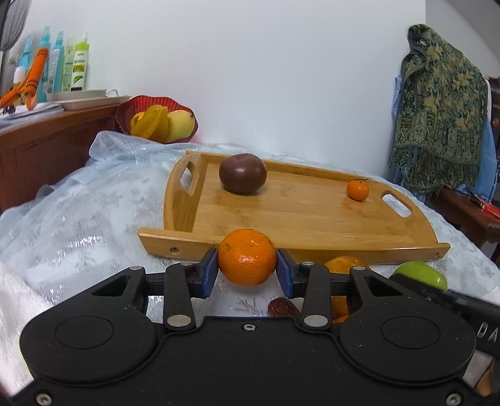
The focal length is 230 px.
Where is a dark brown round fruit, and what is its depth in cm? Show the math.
Pixel: (242, 172)
Endpoints: (219, 173), (266, 173)
Span in pixels = 266 - 219 = 47 px
Physical span ~ 6.4 cm
Depth = focal length * physical span / span in pixels = 230 * 6.4 / 47 = 31.3 cm
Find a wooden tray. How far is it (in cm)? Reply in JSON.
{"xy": [302, 207], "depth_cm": 31.3}
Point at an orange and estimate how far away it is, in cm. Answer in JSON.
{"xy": [245, 254], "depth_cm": 13.4}
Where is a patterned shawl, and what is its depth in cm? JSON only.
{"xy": [441, 113], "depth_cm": 61.9}
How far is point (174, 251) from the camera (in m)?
0.190
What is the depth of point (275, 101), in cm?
69.8
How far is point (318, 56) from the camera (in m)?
0.639
